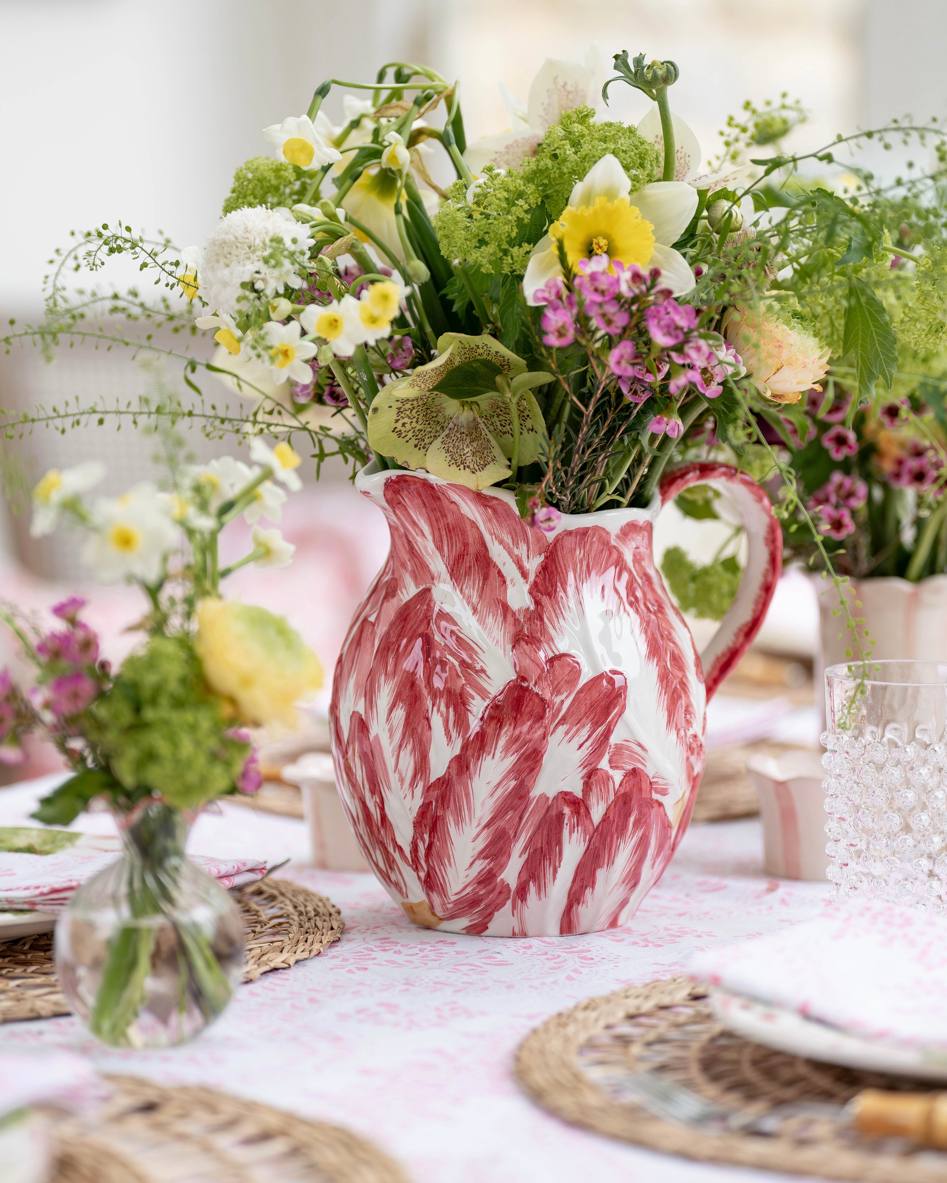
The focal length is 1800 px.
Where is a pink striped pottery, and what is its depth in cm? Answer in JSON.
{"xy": [527, 705], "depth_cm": 83.5}
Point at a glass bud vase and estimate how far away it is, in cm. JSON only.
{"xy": [150, 938], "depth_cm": 70.1}
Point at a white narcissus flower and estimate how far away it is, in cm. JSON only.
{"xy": [618, 227], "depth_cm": 77.7}
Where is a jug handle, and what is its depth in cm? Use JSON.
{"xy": [753, 570], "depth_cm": 96.8}
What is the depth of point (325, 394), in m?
0.892
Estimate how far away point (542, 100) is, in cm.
88.7
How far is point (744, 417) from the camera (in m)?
0.853
